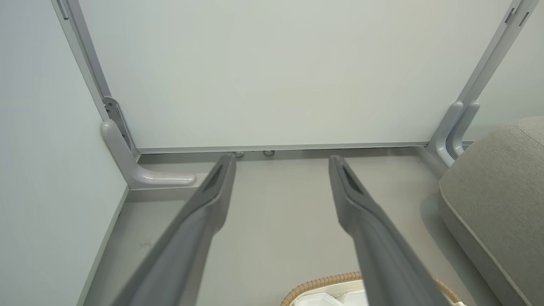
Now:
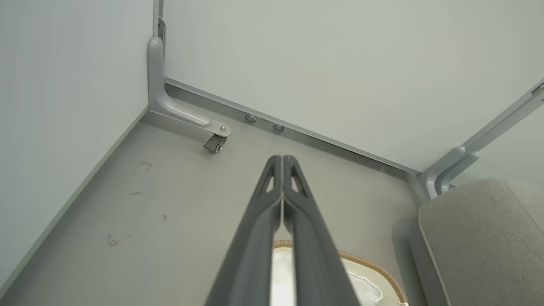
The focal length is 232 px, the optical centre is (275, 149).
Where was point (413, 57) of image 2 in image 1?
[369, 37]
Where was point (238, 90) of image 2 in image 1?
[212, 133]
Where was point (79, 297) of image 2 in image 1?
out of view
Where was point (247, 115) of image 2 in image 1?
[233, 153]
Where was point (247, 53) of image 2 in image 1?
[205, 97]
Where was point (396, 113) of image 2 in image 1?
[376, 96]
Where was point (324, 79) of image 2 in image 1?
[290, 92]
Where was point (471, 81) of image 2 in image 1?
[438, 35]
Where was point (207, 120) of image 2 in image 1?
[191, 177]
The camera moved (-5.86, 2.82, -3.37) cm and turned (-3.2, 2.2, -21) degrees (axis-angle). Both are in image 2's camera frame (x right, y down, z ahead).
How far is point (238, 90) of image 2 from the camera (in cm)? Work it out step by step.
Match in image 1: (212, 133)
Lens distortion: small
With the camera's turn undone = (212, 133) rotated by (3.2, -2.2, 21) degrees = (215, 96)
Parallax in x = 215 − 238 = -23 px
Pixels from centre = 215 − 275 = -60 px
Depth = (focal length × move right − pixels from centre × move ahead) ÷ parallax = (232 × (-5.86) − (-60) × (-3.37)) ÷ (-23) = (-1359.52 − 202.2) ÷ (-23) = -1561.72 ÷ (-23) = 67.9 cm
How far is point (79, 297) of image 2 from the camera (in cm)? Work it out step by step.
Match in image 1: out of view, so can't triangulate
Depth ≈ 35.2 cm
